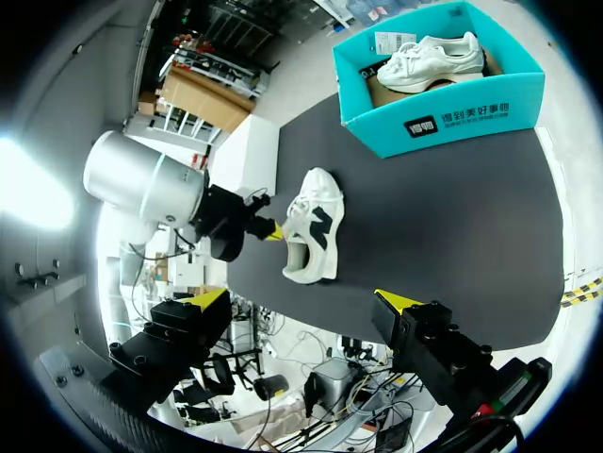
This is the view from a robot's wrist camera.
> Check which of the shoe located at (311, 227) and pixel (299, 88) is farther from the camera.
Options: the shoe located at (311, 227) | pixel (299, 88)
pixel (299, 88)
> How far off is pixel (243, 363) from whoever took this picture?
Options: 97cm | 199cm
199cm
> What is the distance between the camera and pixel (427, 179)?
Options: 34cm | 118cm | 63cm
34cm
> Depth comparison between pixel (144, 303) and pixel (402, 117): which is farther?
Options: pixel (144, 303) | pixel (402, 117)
pixel (144, 303)
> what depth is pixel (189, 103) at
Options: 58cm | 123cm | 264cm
264cm
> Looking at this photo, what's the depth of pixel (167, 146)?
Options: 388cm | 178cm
388cm
